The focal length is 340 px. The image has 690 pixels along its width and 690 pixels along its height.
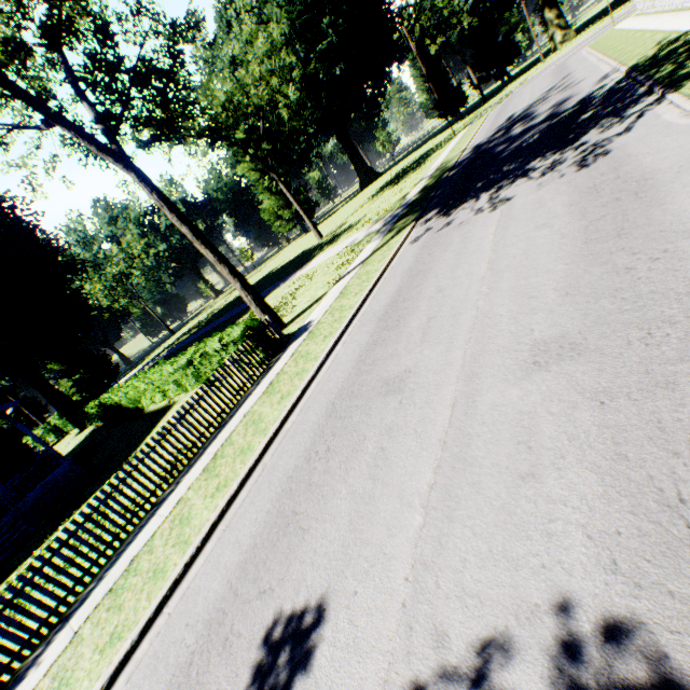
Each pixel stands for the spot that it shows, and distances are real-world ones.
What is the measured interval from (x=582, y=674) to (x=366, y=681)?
1.79 m

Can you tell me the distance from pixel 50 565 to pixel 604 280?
39.0 ft

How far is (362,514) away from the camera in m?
4.61

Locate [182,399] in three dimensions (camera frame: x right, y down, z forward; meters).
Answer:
(-8.02, 2.69, 17.06)

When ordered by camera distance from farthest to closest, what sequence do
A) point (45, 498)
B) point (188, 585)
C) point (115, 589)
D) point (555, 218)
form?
point (45, 498) → point (555, 218) → point (115, 589) → point (188, 585)

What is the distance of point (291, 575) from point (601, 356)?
4856 millimetres

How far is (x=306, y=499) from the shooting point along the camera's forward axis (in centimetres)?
555

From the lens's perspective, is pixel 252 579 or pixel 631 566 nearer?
pixel 631 566

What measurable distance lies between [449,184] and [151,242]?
7786 centimetres

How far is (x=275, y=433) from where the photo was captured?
796 cm

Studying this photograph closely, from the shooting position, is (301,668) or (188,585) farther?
(188,585)

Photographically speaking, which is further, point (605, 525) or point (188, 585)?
point (188, 585)

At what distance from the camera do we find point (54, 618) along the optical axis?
24.5ft

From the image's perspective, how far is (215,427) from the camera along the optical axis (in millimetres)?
10625

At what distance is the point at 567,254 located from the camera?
6.52 m

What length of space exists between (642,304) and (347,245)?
828 inches

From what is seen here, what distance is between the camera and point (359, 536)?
14.3ft

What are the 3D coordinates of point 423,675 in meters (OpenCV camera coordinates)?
(0.65, 2.76, 2.88)

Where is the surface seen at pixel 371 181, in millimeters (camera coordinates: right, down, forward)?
(5144, -31809, 67188)

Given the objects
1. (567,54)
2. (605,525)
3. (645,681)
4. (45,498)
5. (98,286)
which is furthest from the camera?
(98,286)

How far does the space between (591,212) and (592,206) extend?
0.32m

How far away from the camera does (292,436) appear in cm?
749

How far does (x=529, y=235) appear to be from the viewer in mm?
8133
